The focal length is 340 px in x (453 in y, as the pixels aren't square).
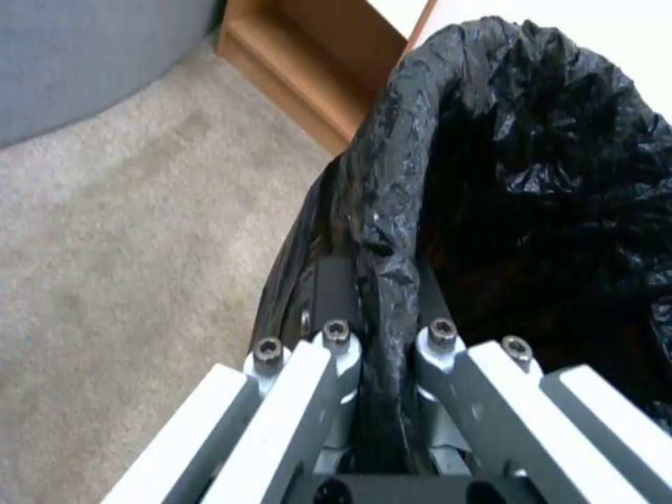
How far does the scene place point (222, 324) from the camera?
49.4cm

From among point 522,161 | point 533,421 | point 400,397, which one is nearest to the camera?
point 533,421

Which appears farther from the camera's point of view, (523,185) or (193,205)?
(193,205)

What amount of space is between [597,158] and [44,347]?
0.510m

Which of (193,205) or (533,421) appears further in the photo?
(193,205)

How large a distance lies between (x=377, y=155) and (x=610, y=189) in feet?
0.541

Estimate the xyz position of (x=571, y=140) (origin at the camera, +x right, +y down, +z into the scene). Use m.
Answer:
(0.132, -0.046, 0.190)

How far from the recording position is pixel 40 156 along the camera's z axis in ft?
1.553

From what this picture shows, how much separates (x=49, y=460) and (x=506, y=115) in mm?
444

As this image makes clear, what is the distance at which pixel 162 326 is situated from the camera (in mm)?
445

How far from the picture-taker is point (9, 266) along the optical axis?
0.388 m

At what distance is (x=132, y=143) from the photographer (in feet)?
1.871

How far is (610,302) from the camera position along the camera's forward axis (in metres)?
0.223

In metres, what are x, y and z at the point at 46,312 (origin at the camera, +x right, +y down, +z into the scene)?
(-0.329, 0.053, 0.384)

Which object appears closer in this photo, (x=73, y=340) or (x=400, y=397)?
(x=400, y=397)

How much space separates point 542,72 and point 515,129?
0.024 metres

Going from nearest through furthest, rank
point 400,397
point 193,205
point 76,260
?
point 400,397 → point 76,260 → point 193,205

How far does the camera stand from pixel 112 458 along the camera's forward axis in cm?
35.2

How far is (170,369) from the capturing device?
42.5 cm

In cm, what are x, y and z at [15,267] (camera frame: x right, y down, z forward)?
(-37.0, 1.5, 39.0)

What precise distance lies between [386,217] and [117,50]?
593mm

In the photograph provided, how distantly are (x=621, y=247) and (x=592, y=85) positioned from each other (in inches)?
3.46

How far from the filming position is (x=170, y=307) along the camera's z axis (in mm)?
464
